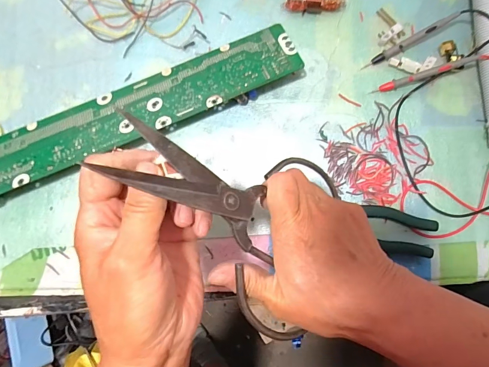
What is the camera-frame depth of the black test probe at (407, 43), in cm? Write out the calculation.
Opposite edges: (361, 68), (466, 11)
Real span across the view ≈ 16.1 cm
Span in the image = √((466 − 361)² + (68 − 11)²) = 119 px
Focal length ≈ 340 px
Depth = focal length × real span ÷ span in the image = 340 × 16.1 ÷ 119 = 46.0 cm
